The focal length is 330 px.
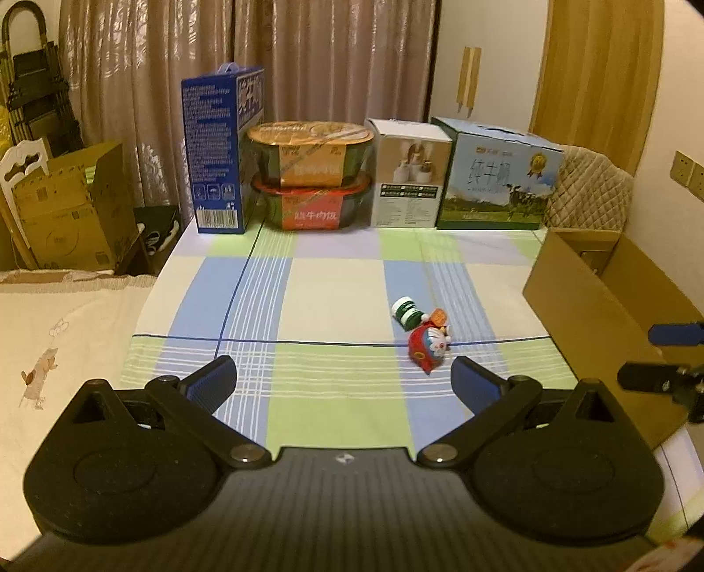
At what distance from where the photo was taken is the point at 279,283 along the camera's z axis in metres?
0.46

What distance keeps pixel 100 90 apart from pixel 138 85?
264 millimetres

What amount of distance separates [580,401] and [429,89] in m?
1.50

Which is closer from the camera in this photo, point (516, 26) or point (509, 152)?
point (509, 152)

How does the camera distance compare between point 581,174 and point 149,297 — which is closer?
point 149,297

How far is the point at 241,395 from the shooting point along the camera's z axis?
0.32 metres

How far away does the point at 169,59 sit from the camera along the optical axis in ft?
3.48

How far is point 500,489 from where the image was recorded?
4.6 cm

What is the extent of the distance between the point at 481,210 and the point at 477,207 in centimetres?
1.3

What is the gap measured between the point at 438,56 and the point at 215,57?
94.2 cm

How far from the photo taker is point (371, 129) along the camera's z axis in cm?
52.7

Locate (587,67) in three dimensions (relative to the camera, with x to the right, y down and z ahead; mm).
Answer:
(603, -524, 515)

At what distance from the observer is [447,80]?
1057mm

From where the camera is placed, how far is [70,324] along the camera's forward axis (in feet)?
2.16

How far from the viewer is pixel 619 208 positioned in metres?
0.70

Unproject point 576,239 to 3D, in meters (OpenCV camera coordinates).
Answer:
(0.354, -0.061, 0.410)

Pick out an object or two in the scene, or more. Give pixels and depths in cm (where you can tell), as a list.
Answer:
- white box (412, 172): 53.1 cm
- green-and-white jar (408, 313): 39.6 cm
- checked cloth (326, 286): 46.2 cm
- small red Doraemon toy (429, 346): 34.9 cm
- light-blue milk box (497, 174): 54.5 cm
- cream bedspread (53, 335)

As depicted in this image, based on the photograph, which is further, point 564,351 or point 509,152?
point 509,152
